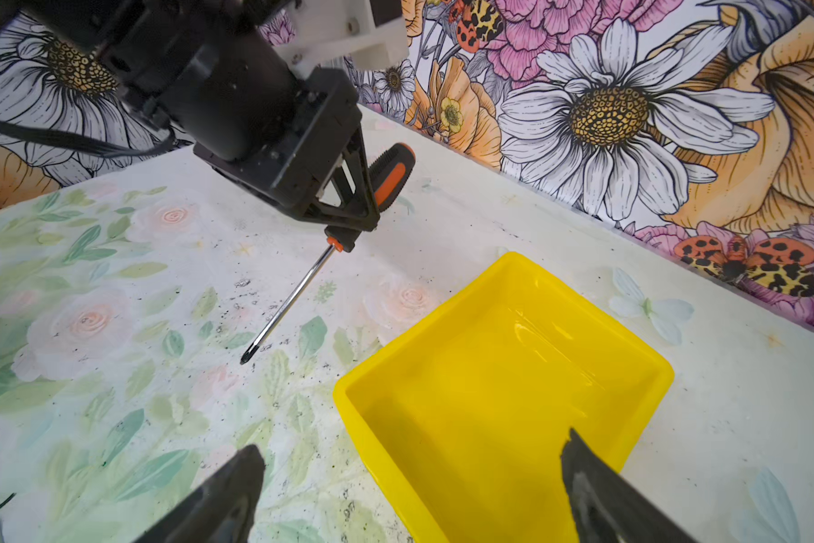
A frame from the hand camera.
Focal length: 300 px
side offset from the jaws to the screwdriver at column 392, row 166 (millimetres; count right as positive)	-14
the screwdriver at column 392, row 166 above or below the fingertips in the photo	above
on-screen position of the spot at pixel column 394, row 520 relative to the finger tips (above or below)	below
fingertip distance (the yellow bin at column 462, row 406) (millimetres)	228
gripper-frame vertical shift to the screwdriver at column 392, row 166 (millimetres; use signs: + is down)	-56
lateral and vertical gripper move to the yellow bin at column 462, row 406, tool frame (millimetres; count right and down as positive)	52, 153
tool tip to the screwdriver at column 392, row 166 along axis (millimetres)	204
